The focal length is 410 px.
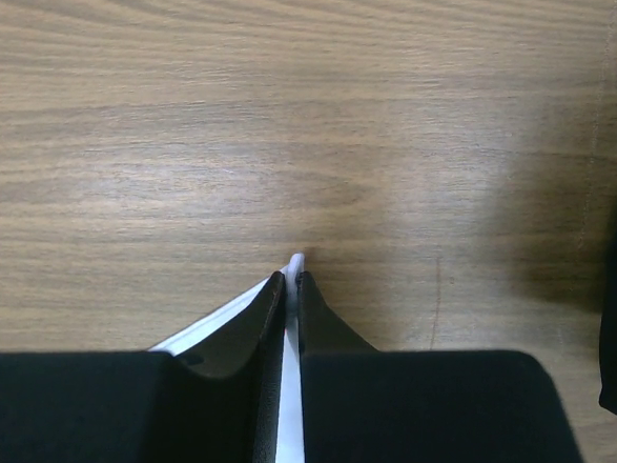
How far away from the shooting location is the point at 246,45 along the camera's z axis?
0.14m

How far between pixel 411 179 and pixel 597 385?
4.01 inches

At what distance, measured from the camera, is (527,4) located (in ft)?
0.43

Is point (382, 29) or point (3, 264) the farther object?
point (3, 264)

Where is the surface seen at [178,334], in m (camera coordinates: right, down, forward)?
(-0.051, 0.040, 0.161)

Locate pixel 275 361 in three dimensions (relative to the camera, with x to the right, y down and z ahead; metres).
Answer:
(-0.009, 0.036, 0.114)

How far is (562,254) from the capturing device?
5.62 inches

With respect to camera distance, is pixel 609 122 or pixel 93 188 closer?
pixel 609 122

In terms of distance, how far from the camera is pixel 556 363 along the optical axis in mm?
149

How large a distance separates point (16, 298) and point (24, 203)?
0.04m

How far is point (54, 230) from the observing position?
0.16 metres

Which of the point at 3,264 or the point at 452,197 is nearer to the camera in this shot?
the point at 452,197

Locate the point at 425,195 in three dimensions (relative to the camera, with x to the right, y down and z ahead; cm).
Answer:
(4.1, -1.3, 14.4)

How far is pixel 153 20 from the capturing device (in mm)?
143

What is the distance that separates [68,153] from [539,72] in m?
0.17

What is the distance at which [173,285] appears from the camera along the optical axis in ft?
0.52

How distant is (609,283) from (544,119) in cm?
5.9

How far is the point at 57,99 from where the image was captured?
0.495ft

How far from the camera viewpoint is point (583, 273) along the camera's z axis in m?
0.14

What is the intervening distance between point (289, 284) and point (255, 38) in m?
0.09

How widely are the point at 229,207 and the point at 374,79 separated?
0.223 feet
